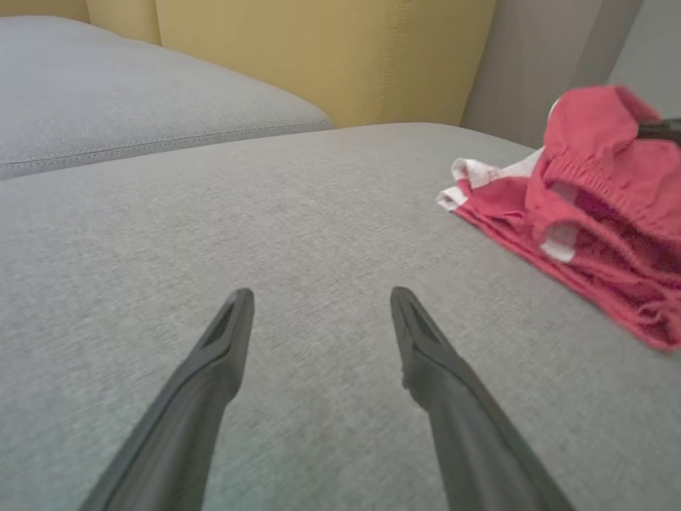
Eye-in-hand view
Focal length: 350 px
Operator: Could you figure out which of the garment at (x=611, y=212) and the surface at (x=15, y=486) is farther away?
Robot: The garment at (x=611, y=212) is farther.
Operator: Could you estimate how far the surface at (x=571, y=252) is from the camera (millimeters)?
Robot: 202 millimeters, roughly.
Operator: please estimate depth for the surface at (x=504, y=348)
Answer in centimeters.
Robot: I'd estimate 15.1 centimeters.
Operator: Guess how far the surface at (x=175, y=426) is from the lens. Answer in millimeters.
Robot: Looks like 60 millimeters.
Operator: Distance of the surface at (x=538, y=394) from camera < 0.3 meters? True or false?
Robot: True.
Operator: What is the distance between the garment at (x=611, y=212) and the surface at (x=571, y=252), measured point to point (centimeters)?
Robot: Roughly 3.2 centimeters.
